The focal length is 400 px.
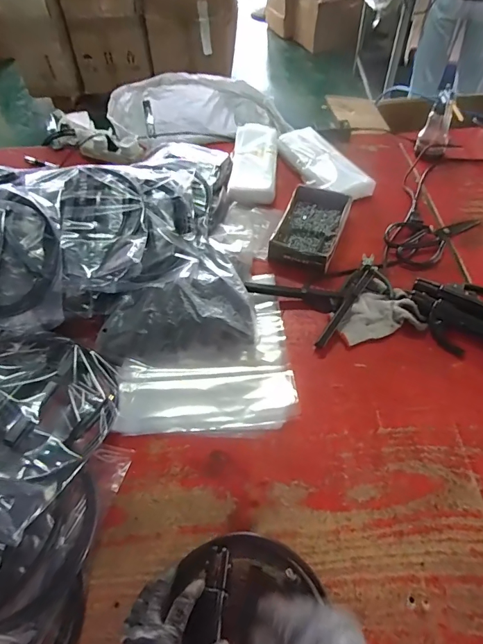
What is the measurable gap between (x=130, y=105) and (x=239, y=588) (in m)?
1.311

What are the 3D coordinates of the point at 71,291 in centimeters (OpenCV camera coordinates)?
(-29.3, -5.3, 69.5)

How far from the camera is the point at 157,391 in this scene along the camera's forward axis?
638mm

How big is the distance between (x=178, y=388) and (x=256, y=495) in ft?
0.660

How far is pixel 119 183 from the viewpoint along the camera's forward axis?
825mm

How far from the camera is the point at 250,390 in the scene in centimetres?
63.8

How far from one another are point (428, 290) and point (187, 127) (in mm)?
1033

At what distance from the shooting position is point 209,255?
2.494 feet

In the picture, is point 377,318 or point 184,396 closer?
point 184,396

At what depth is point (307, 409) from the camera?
0.620 meters

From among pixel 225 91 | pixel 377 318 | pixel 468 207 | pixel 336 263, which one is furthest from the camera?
pixel 225 91

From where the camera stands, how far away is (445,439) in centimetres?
58.4

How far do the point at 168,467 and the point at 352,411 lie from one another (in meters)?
0.287

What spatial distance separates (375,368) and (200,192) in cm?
52.6

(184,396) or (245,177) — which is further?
(245,177)

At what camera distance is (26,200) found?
0.737 metres

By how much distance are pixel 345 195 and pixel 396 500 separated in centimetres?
60.5

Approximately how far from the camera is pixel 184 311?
67.4 cm

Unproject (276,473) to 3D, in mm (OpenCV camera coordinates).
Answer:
(49, 214, 569)

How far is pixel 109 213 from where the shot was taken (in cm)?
77.3

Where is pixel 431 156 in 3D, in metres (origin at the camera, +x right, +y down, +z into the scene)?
(0.462, -0.401, 0.979)

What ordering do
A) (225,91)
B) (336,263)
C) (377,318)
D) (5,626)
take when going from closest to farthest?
(5,626) → (377,318) → (336,263) → (225,91)

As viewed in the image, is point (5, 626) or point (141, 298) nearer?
point (5, 626)
